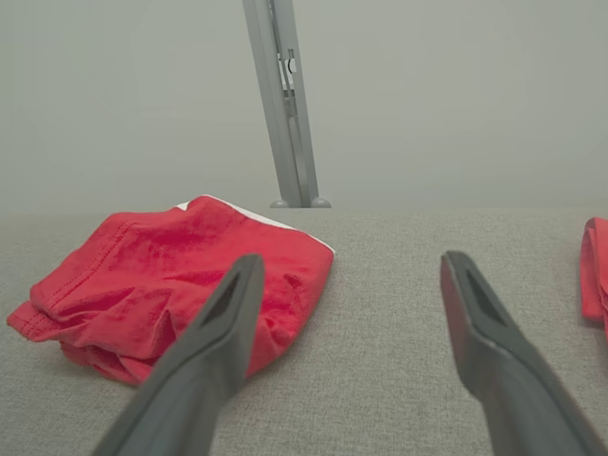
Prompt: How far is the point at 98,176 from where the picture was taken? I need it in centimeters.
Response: 90.9 cm.

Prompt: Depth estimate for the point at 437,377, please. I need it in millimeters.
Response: 230 mm.

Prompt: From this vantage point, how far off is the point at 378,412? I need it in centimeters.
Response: 21.8 cm.

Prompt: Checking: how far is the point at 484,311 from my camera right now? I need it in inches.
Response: 3.3 in.

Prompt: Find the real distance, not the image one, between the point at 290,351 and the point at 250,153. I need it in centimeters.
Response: 57.5 cm.

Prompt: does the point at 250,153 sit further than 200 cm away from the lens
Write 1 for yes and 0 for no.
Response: 0

